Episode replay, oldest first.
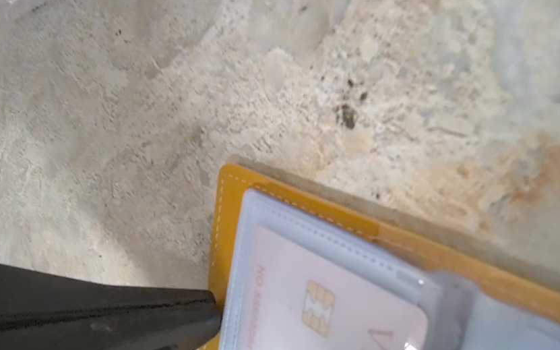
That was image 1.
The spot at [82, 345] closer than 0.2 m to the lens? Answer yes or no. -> Yes
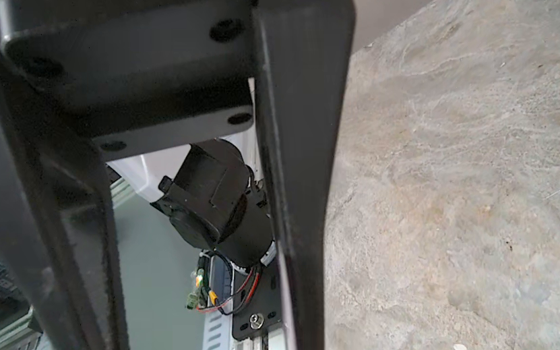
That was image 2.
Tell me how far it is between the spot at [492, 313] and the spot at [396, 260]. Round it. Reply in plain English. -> ~0.10 m
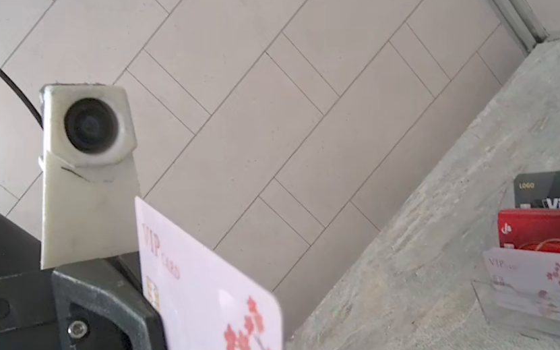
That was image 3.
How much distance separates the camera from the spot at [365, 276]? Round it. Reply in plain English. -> The spot at [365, 276] sits about 0.65 m away.
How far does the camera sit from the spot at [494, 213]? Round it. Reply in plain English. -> Roughly 0.54 m.
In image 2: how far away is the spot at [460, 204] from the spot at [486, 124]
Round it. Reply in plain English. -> I get 0.08 m.
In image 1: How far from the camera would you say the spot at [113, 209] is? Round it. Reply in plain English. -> About 0.20 m from the camera.
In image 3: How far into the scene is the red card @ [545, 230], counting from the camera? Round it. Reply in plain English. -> 0.39 m or so.
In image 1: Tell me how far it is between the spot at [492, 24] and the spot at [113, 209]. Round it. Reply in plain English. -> It's about 0.16 m.
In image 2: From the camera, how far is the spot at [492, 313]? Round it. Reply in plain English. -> 0.32 m, roughly.
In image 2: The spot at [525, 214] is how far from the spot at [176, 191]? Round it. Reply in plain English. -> Best guess: 0.29 m.
